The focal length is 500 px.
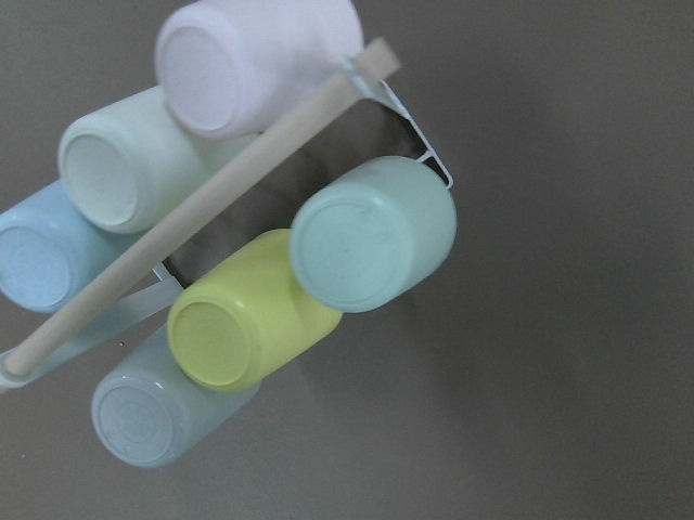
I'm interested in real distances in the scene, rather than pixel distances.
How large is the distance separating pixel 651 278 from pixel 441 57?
190mm

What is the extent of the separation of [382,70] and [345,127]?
0.143 meters

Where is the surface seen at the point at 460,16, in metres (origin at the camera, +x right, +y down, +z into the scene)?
(0.068, -0.148, 0.302)

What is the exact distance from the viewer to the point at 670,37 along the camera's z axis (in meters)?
0.277

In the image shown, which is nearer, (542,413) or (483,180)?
(483,180)

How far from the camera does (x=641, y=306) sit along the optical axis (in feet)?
1.058

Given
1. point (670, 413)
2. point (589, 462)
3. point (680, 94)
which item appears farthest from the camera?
point (589, 462)

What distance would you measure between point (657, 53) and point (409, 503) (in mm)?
367

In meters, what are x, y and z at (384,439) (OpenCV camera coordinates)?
(0.030, 0.142, 0.406)

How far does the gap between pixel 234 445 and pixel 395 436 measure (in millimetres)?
150

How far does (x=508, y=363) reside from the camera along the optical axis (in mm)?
359

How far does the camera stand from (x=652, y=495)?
359 millimetres

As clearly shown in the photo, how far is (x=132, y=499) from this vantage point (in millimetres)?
512

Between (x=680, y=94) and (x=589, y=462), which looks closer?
(x=680, y=94)

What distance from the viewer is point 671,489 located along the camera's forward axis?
35.4 cm

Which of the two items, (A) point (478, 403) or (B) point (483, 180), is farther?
(A) point (478, 403)

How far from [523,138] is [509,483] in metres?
0.259

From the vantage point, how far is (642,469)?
13.99 inches

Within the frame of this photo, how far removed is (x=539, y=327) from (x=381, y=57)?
227 mm

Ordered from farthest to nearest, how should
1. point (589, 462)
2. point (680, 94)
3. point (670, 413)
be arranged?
point (589, 462)
point (670, 413)
point (680, 94)

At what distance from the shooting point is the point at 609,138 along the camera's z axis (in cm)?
30.0

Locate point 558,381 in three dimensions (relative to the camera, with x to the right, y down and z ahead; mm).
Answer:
(148, 83, 353)

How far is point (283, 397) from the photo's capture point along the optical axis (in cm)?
42.1
